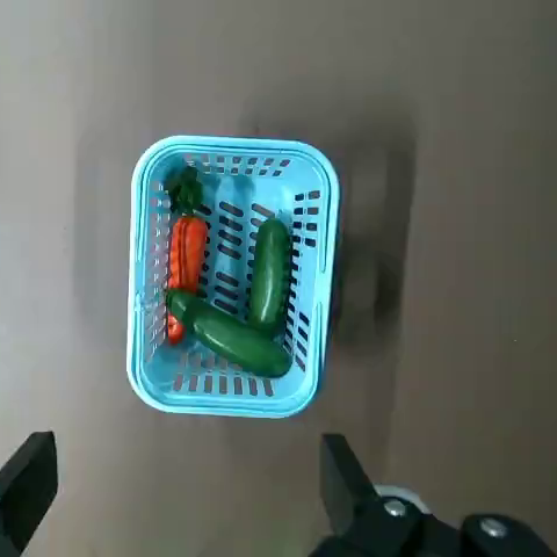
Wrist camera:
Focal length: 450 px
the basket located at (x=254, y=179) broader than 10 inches no
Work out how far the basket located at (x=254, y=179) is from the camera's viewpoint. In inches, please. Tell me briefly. The distance from the camera to the basket located at (x=254, y=179) is 22.3 inches.
